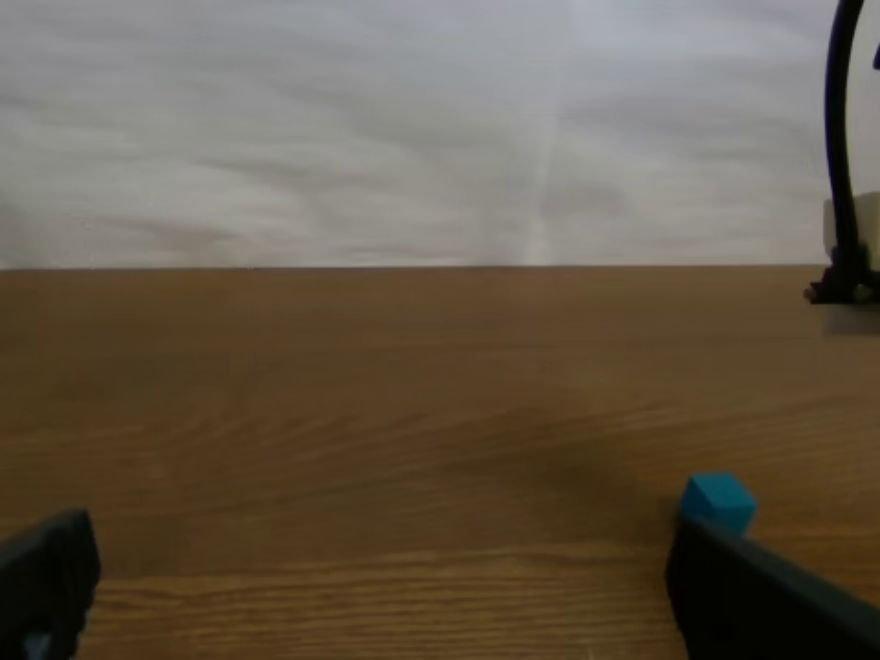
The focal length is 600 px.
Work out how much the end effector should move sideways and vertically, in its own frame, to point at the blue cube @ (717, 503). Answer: Right by 17.6 centimetres and down by 15.5 centimetres
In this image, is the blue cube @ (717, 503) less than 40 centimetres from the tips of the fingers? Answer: Yes
